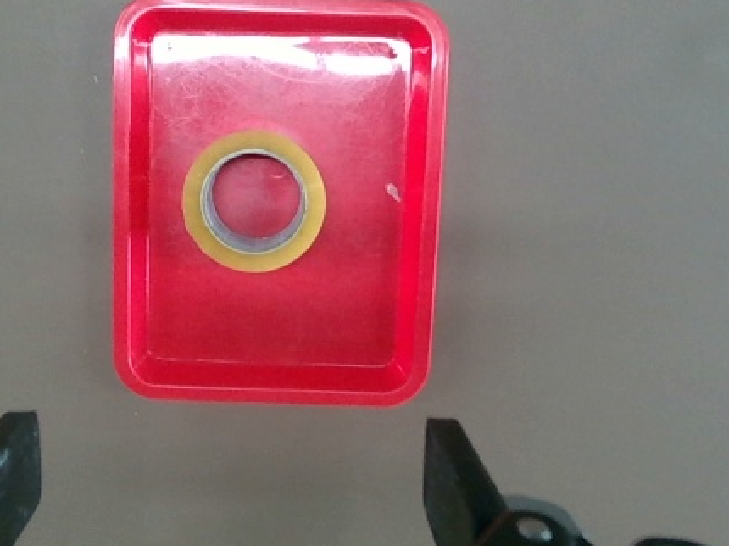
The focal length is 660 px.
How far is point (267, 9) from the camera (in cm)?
52.2
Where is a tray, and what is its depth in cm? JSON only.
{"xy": [361, 295], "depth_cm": 57.4}
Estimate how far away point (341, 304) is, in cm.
57.5
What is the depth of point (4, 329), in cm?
58.0
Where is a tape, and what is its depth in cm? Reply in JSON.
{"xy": [255, 260], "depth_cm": 51.9}
